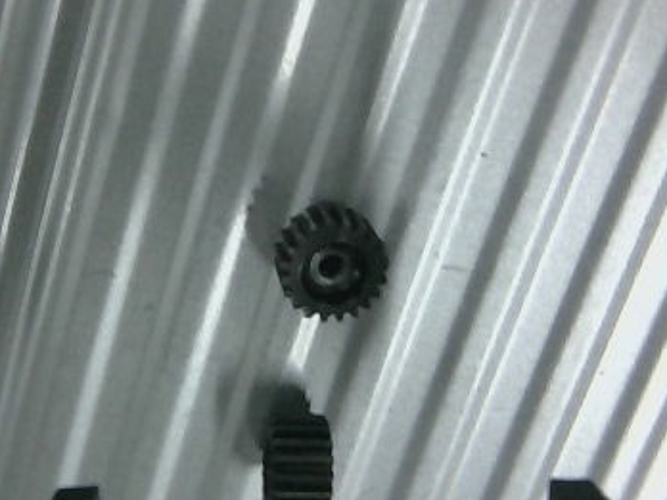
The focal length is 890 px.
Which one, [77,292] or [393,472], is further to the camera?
[393,472]

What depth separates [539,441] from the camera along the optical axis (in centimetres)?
20.0

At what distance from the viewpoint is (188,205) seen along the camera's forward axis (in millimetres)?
176

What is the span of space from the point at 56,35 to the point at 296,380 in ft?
0.281

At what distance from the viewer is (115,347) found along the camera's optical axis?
0.184m

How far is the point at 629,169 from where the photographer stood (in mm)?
182

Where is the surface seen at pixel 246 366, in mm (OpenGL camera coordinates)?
(-18, -25, -189)

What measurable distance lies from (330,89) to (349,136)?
0.010 m

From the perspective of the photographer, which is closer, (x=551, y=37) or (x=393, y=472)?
(x=551, y=37)

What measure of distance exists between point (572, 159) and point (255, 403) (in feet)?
0.269

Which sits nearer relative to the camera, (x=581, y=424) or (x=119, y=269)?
(x=119, y=269)

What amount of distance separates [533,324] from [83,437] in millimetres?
98

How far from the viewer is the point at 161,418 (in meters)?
0.191

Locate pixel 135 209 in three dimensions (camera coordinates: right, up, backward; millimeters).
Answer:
(-40, 8, -175)

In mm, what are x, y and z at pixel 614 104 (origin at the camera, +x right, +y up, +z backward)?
(54, 28, -177)

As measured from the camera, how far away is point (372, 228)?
0.176 meters

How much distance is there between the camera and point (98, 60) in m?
0.165

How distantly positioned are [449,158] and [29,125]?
82mm

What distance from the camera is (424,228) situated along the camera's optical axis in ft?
0.598

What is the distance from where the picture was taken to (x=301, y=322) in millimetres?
186
